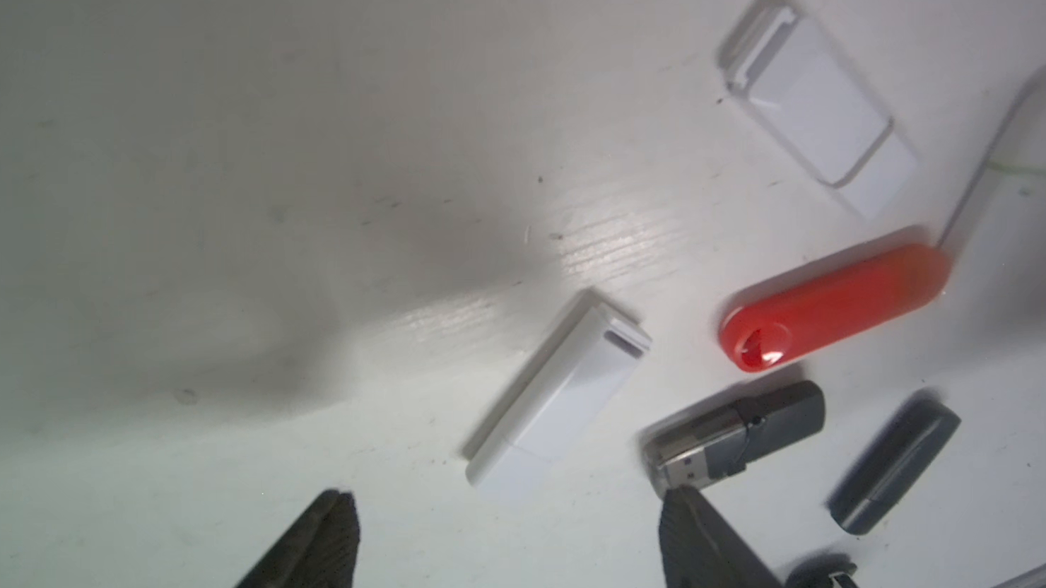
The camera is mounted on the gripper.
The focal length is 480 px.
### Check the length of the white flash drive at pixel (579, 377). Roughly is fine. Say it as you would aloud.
Six centimetres.

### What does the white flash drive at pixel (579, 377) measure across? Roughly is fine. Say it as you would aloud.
Two centimetres.

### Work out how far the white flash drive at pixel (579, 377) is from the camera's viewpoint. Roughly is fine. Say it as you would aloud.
Twelve centimetres.

